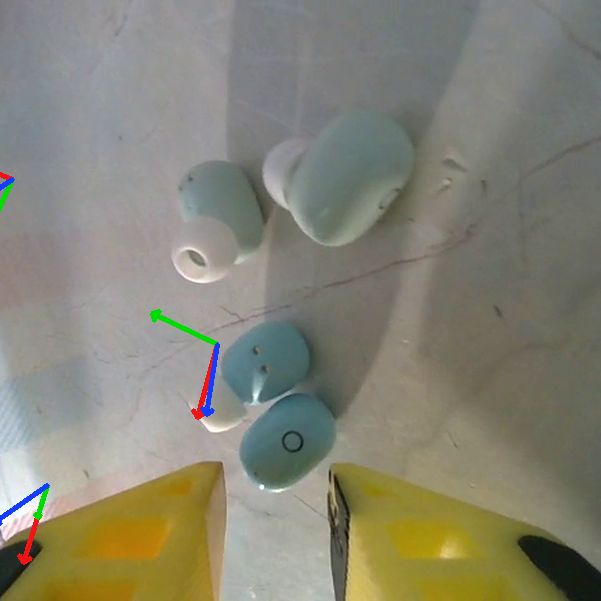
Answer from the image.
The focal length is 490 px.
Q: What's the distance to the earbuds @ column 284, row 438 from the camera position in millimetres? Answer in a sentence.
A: I'd estimate 95 millimetres.
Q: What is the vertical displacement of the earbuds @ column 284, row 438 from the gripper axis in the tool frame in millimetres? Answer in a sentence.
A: Shift 7 millimetres up to line up.
